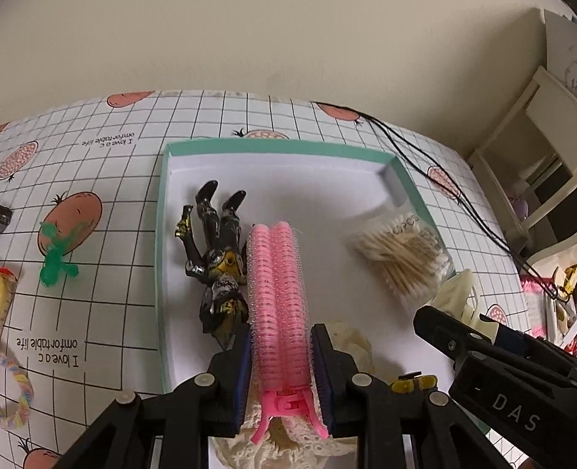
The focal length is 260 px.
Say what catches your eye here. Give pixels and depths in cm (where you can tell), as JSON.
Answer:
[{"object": "pink hair roller clip", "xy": [278, 296], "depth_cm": 11.6}, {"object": "cream lace scrunchie", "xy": [280, 457]}, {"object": "teal-rimmed tray", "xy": [280, 147], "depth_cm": 22.8}, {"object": "pastel hair tie", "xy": [1, 389]}]

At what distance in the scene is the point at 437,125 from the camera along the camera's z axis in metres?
0.42

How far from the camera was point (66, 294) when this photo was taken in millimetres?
134

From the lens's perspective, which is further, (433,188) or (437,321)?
(433,188)

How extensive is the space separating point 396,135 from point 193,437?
0.39m

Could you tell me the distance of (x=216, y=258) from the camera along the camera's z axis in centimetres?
14.4

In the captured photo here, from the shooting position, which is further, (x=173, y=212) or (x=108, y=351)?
(x=173, y=212)

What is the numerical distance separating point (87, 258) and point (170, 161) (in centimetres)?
10.4

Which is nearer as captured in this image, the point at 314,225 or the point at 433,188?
the point at 314,225

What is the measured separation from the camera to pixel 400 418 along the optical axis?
2.28 inches

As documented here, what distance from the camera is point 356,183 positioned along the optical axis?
256mm

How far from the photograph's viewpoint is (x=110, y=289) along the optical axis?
0.484ft

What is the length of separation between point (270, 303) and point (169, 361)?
79 mm

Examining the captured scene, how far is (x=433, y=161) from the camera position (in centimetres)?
34.4

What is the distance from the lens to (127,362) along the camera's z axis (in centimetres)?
12.6

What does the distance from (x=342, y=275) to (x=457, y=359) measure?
110 mm

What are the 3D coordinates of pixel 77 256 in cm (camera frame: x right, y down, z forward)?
(-16.2, 1.1, 15.1)

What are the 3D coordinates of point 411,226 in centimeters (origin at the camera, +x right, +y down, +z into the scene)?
(10.4, -0.9, 20.4)
